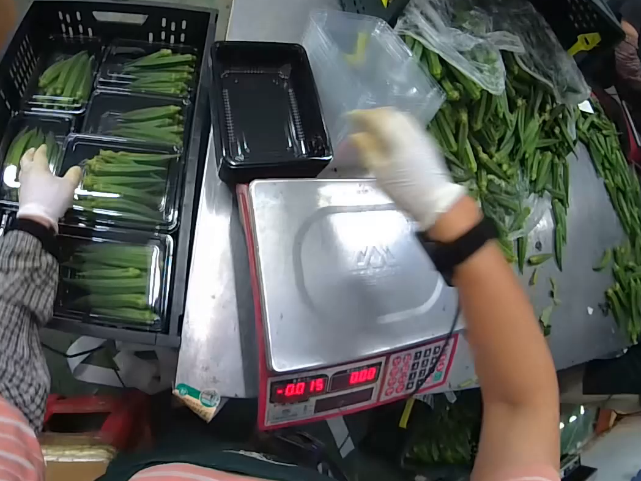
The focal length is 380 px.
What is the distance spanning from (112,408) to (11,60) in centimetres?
98.1

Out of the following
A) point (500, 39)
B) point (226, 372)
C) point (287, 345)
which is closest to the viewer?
point (287, 345)

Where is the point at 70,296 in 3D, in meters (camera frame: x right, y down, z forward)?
(-0.369, 0.095, 0.469)

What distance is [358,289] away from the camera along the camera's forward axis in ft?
1.469

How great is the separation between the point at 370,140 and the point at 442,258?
128 millimetres

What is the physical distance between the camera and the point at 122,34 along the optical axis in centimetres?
58.9

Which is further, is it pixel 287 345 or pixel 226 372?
pixel 226 372

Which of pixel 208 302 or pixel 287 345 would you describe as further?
pixel 208 302

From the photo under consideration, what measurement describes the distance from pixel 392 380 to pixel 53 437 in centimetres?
74.5

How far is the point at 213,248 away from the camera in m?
0.497

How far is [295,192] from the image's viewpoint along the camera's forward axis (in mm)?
441

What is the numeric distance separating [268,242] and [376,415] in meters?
1.151

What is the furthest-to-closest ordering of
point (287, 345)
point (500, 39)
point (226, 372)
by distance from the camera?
point (500, 39), point (226, 372), point (287, 345)

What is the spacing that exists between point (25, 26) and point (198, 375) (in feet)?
2.258

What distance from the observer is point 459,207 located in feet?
1.017

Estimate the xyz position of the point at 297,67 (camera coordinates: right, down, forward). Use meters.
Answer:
(-0.026, -0.261, 0.526)

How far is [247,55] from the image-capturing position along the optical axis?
1.764 ft

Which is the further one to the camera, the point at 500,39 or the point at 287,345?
the point at 500,39

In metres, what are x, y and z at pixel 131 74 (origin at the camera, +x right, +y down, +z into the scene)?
(-0.363, -0.329, 0.619)

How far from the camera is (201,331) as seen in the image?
465 mm

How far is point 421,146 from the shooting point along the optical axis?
0.332 meters

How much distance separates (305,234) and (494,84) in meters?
0.431

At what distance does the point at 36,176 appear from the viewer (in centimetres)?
34.1
